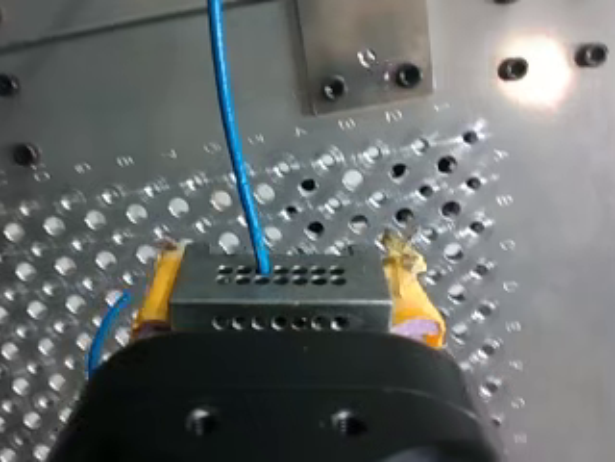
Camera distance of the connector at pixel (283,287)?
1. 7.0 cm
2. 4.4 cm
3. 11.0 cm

3

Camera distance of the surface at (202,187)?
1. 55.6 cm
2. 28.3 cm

2

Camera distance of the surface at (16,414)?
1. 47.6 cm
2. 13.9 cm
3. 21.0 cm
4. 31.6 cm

4

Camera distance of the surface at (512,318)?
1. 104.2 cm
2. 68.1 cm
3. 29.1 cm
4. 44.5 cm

3

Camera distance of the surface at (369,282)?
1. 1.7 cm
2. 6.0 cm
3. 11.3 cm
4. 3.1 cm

3

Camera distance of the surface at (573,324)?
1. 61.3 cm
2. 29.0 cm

2

